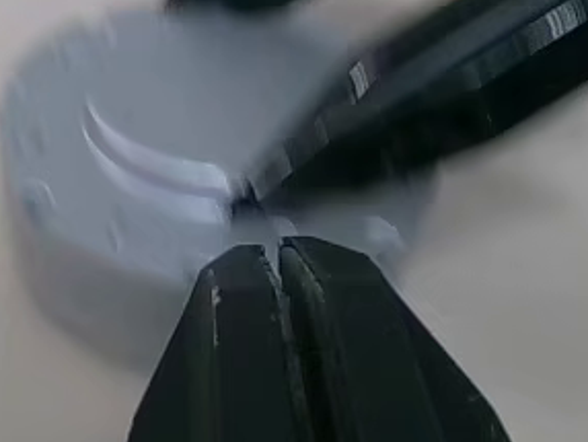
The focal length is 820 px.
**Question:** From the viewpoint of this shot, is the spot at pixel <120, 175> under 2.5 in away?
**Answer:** No

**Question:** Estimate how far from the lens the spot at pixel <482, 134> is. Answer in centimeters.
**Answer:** 13.3 cm

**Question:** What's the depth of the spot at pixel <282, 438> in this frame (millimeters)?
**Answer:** 65 mm

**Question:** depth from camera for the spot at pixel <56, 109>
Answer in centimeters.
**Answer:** 14.7 cm

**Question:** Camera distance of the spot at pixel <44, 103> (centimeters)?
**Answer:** 14.7 cm

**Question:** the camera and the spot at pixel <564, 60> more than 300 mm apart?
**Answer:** No

